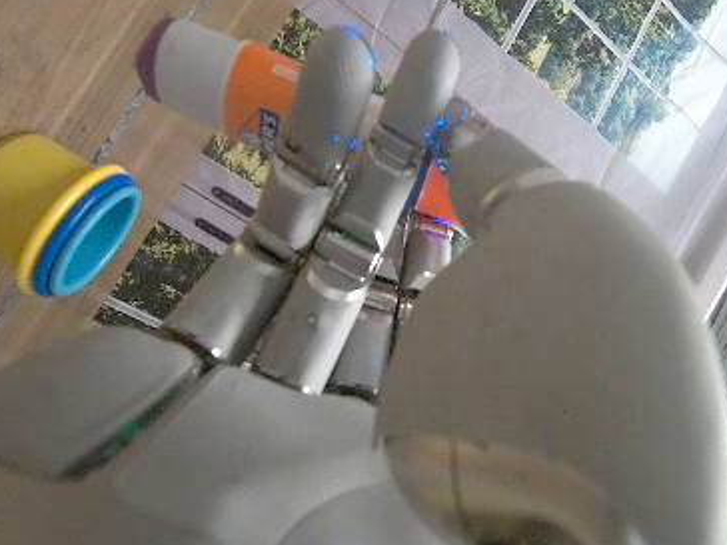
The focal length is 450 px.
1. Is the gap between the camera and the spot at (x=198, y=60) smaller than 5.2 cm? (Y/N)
N
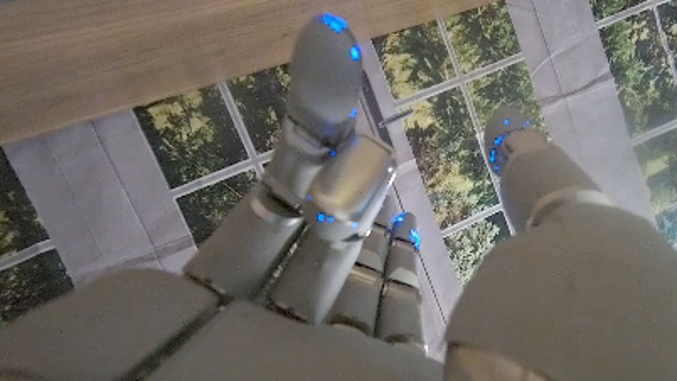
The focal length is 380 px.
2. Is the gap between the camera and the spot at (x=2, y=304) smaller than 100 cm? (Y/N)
Y
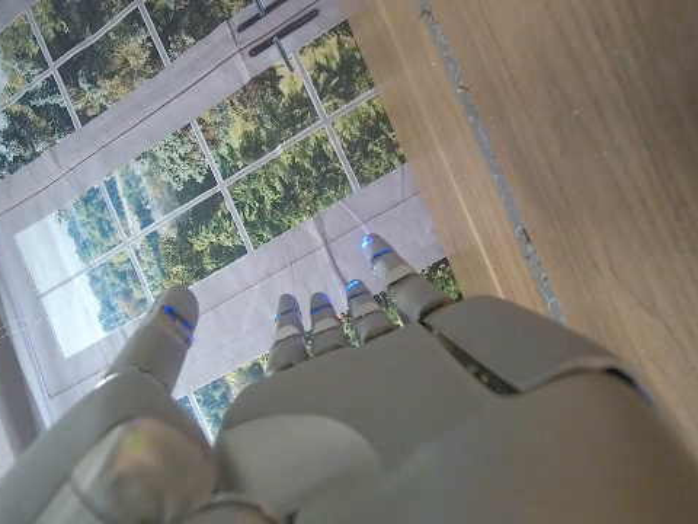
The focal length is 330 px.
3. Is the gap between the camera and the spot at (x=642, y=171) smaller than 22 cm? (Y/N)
Y
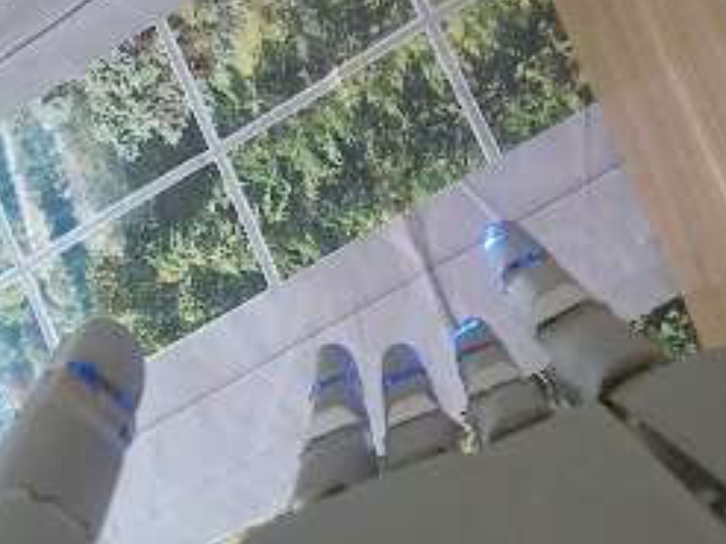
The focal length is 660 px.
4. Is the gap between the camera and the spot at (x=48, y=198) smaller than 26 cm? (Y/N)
N
